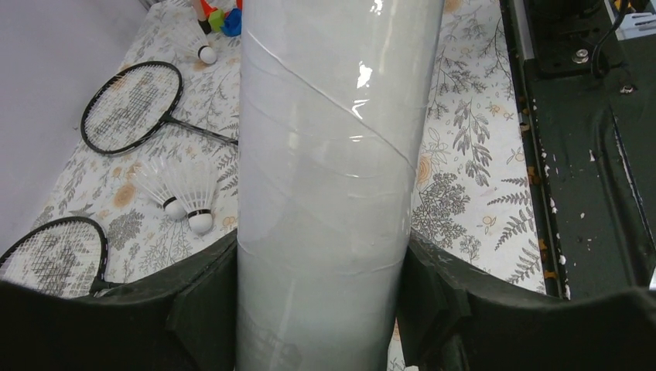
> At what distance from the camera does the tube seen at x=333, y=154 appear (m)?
I'd say 0.084 metres.
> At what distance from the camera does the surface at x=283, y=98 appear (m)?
I'd say 0.082 metres.
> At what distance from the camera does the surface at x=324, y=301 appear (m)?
I'd say 0.094 metres.
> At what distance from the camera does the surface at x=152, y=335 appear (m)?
I'd say 0.060 metres.
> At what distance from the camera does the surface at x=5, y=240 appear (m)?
I'd say 0.514 metres.
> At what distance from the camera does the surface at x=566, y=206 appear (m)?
I'd say 0.283 metres.
